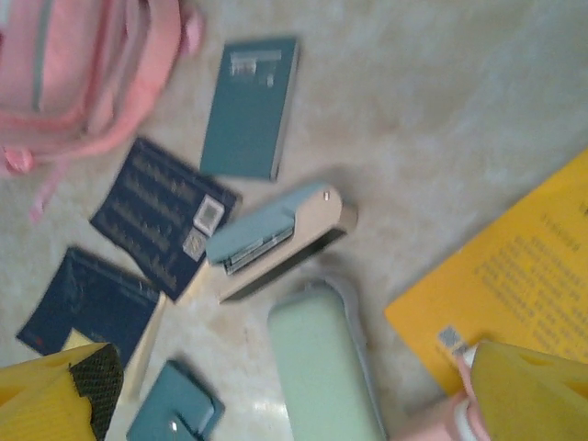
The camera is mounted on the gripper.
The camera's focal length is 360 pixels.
### One person says the teal notebook at <243, 141> is left of the yellow-orange book at <513, 288> in the camera view; another says right. Which word did the mistaken person use: right or left?
[1] left
[2] right
2

### If this image had been mistakenly mirrored left-to-right, on which side of the teal notebook at <243, 141> would the yellow-orange book at <513, 288> appear, left or right?
[1] right
[2] left
2

